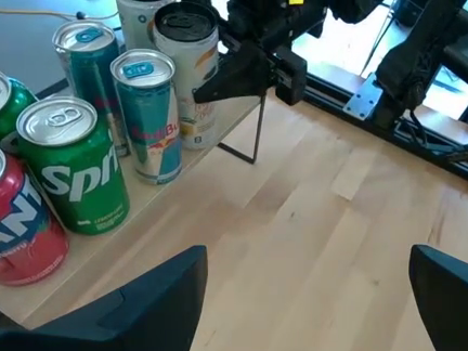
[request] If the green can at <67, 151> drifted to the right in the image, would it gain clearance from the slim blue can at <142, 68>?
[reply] no
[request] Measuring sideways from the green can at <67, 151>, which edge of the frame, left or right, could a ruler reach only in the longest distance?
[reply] right
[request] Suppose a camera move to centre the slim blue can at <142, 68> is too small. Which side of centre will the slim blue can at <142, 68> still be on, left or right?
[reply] left
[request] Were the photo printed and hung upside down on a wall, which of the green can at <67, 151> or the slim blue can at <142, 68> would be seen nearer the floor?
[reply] the slim blue can
